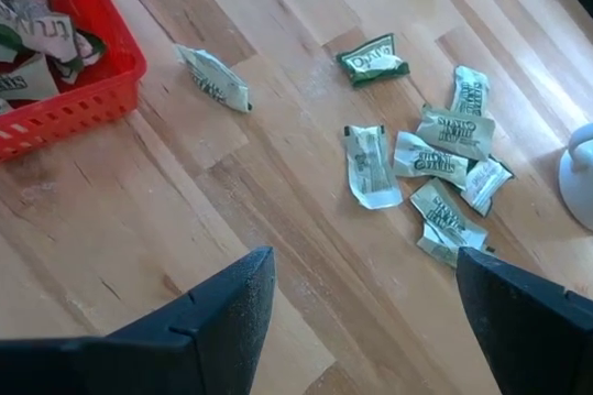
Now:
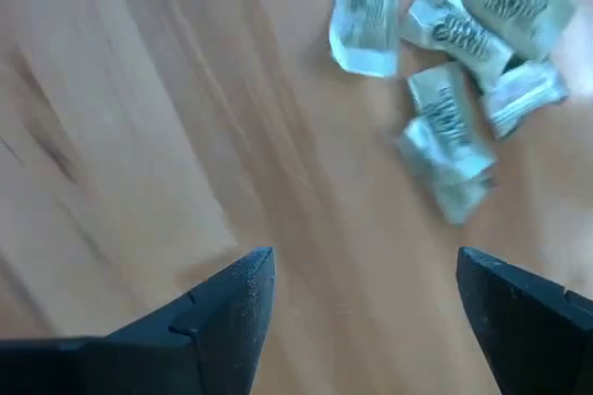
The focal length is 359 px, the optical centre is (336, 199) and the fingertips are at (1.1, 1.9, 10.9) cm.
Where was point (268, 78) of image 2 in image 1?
[322, 231]
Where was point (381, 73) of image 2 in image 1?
[394, 202]
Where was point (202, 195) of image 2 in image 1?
[303, 329]
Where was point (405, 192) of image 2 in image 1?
[437, 278]
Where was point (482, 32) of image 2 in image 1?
[444, 155]
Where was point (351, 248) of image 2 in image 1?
[415, 332]
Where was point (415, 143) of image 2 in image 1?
[431, 240]
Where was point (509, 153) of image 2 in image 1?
[494, 224]
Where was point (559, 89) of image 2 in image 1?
[506, 172]
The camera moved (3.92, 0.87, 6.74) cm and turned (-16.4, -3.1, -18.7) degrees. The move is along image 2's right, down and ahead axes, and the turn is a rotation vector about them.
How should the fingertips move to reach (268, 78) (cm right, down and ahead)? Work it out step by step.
In image 1: (322, 231)
Lens distortion: small
With the camera's turn undone = (322, 231) rotated by (16.4, 3.1, 18.7) degrees = (348, 126)
Disparity in x = 348 − 268 = 80 px
Pixels from centre = 348 − 336 = 12 px
Depth = (focal length × move right − pixels from centre × move ahead) / disparity = (359 × 3.92 − 12 × 6.74) / 80 = (1407.28 − 80.88) / 80 = 1326.4 / 80 = 16.6 cm
Right of the camera = (x − centre x) × depth / focal length = (268 − 336) × 16.6 / 359 = -3.1 cm
Down from the camera = (y − centre y) × depth / focal length = (78 − 199) × 16.6 / 359 = -5.6 cm
From the fingertips = (right, down, depth) − fingertips = (-3.1, -5.6, 16.6) − (1.1, 1.9, 10.9) = (-4.2, -7.5, 5.7) cm
Between the fingers? no
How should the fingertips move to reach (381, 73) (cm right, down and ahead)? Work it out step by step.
In image 1: (394, 202)
Lens distortion: small
With the camera's turn undone = (394, 202) rotated by (16.4, 3.1, 18.7) degrees = (429, 121)
Disparity in x = 429 − 381 = 48 px
Pixels from centre = 429 − 336 = 93 px
Depth = (focal length × move right − pixels from centre × move ahead) / disparity = (359 × 3.92 − 93 × 6.74) / 48 = (1407.28 − 626.82) / 48 = 780.46 / 48 = 16.3 cm
Right of the camera = (x − centre x) × depth / focal length = (381 − 336) × 16.3 / 359 = 2.0 cm
Down from the camera = (y − centre y) × depth / focal length = (73 − 199) × 16.3 / 359 = -5.7 cm
From the fingertips = (right, down, depth) − fingertips = (2.0, -5.7, 16.3) − (1.1, 1.9, 10.9) = (0.9, -7.6, 5.4) cm
Between the fingers? no
